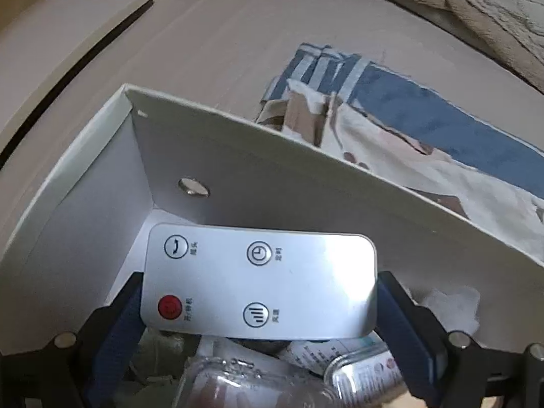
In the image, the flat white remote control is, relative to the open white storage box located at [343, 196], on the left.
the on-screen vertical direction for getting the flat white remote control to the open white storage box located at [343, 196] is up
